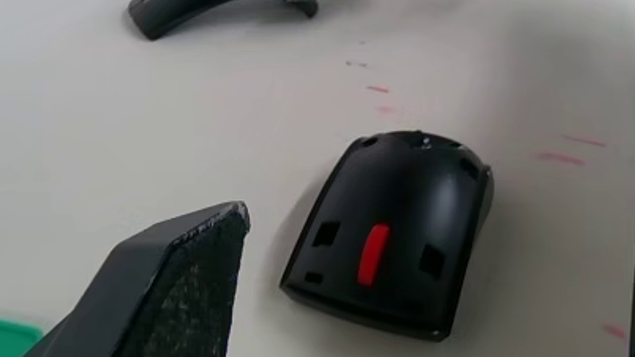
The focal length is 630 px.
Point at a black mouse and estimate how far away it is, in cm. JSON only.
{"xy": [381, 255], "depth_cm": 19.7}
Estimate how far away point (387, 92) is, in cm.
32.4
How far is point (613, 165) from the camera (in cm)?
28.5
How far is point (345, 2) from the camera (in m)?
0.412
